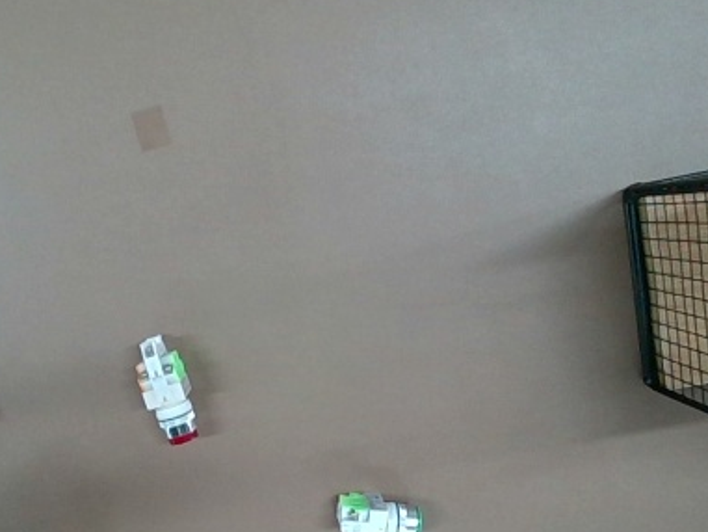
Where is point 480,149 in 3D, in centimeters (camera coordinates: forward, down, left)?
(56.2, -8.5, -9.2)

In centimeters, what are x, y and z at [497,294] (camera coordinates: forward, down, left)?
(57.1, 2.3, -10.8)

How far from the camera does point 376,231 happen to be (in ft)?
1.83

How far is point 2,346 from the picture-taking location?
0.53m

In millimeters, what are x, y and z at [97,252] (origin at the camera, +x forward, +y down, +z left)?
(535, -11, 196)

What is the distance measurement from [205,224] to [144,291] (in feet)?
0.23

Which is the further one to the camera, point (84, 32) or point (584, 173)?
point (584, 173)

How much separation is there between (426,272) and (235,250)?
147 millimetres

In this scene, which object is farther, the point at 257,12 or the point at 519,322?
the point at 519,322

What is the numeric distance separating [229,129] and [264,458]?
0.840 ft

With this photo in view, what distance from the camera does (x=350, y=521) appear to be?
0.54m

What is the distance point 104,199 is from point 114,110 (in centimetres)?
6.6

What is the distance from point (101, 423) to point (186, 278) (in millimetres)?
135

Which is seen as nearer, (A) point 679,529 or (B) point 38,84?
(B) point 38,84

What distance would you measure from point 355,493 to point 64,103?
1.230 ft

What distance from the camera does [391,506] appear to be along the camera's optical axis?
0.55 metres

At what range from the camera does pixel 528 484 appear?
0.58 meters

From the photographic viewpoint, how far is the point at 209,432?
0.55m

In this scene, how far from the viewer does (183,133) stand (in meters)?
0.54

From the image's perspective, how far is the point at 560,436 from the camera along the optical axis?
58.5cm

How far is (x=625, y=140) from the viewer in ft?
1.88
